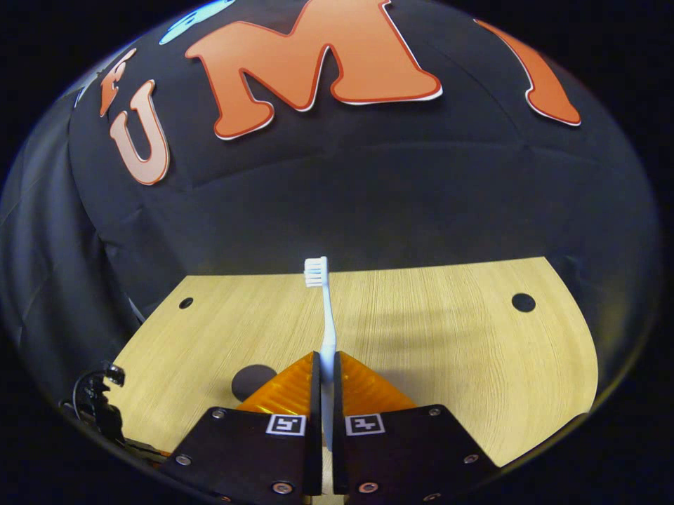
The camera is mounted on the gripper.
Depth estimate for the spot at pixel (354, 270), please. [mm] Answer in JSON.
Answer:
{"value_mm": 498}
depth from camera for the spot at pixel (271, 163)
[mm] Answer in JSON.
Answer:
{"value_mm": 336}
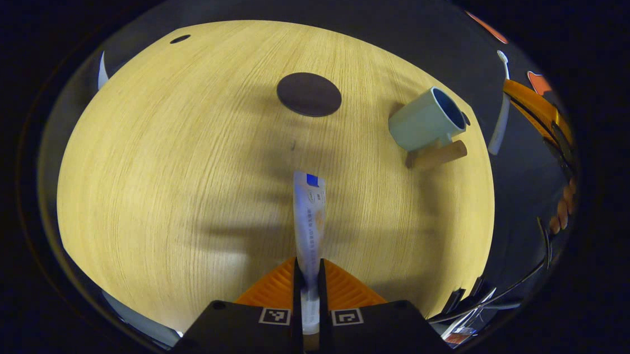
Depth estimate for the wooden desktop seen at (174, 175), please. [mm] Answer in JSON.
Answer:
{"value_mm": 149}
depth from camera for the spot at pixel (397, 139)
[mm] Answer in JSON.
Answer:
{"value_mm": 247}
